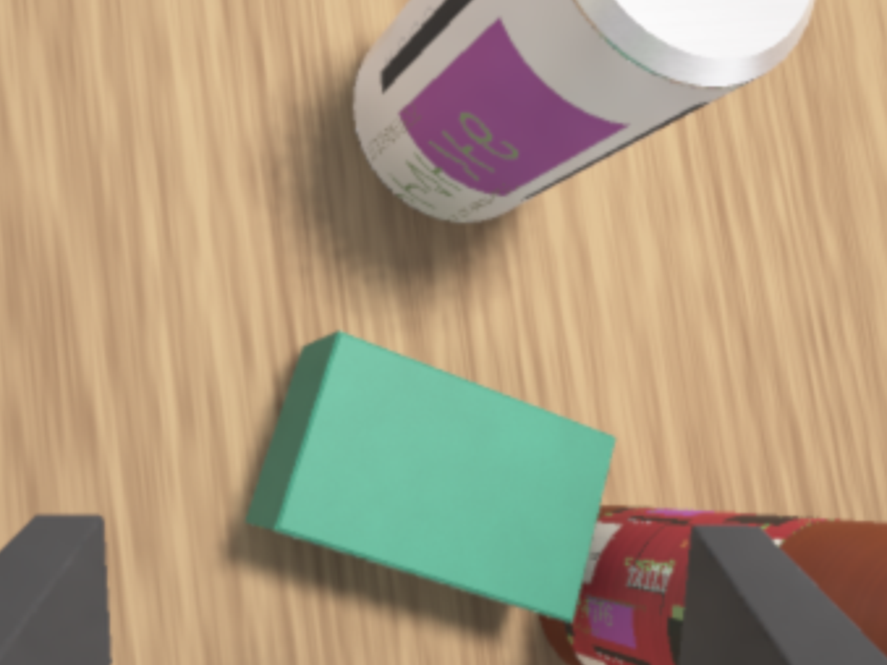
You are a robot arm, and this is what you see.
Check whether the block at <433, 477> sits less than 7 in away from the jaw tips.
yes
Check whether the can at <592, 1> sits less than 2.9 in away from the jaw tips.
no
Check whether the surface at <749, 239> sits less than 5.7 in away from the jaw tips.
no
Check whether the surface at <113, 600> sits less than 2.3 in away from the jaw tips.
no
